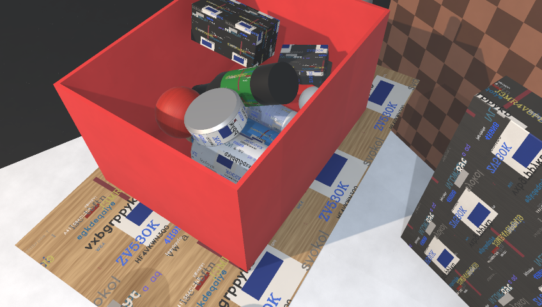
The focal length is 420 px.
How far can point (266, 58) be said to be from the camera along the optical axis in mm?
688

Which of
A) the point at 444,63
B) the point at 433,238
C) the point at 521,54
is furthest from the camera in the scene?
the point at 444,63

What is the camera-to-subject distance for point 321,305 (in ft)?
1.93

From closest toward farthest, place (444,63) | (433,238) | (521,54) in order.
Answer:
(433,238)
(521,54)
(444,63)

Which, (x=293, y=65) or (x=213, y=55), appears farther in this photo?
(x=213, y=55)

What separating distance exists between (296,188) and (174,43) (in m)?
0.32

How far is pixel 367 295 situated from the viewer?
596 mm

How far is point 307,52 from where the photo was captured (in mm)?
706

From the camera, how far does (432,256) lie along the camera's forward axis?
1.978ft

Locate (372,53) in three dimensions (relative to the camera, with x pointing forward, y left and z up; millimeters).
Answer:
(675, -165, 162)

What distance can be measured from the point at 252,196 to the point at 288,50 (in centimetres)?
32.3

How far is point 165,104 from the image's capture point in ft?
2.02

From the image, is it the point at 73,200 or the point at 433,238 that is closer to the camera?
the point at 433,238

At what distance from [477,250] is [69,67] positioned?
1993 mm

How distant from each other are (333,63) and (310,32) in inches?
2.78

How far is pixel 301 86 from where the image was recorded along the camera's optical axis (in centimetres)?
85.8

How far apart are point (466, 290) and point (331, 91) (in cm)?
32.9

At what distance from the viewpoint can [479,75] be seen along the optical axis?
889 millimetres

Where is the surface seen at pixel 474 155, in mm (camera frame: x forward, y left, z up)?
(447, -218, -2)

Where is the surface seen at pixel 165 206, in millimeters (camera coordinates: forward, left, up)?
(628, 159, -79)

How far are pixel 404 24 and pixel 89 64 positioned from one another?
2.452 ft

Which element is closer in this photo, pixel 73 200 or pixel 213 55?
pixel 73 200

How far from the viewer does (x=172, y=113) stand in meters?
0.61
